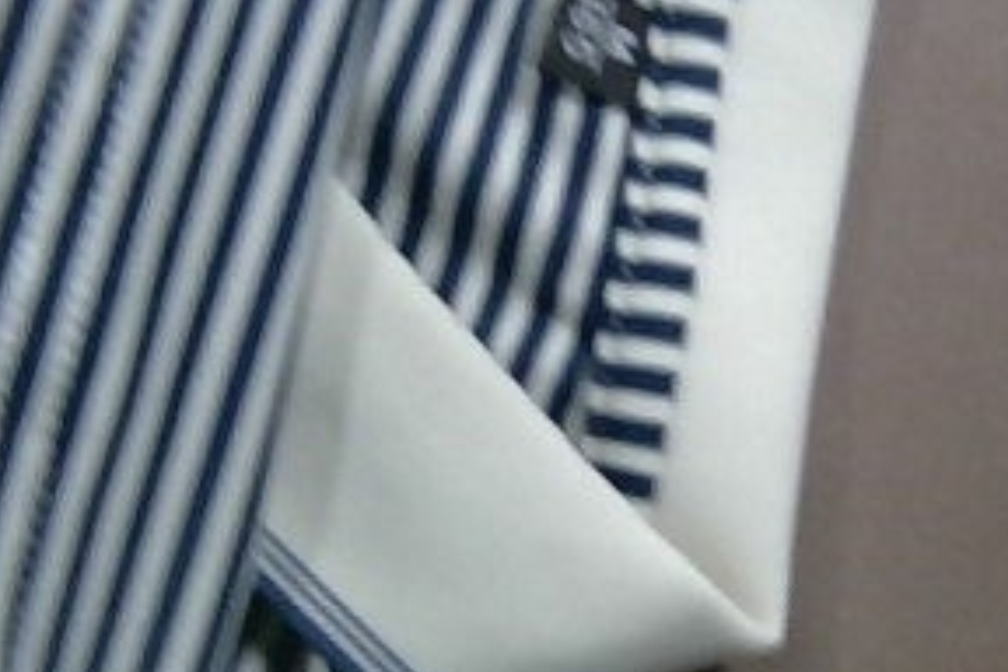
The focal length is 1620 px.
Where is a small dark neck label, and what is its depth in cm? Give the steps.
Location: (593, 47)
Edges: (551, 21), (643, 54)
Size in pixels = √((643 - 551)² + (54 - 21)²) = 98 px
Actual size ≈ 1.2 cm
Depth = focal length · actual size / size in pixels = 1620 · 1.2 / 98 = 19.8 cm
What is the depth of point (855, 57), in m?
0.216
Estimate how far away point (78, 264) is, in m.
0.185
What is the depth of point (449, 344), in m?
0.197
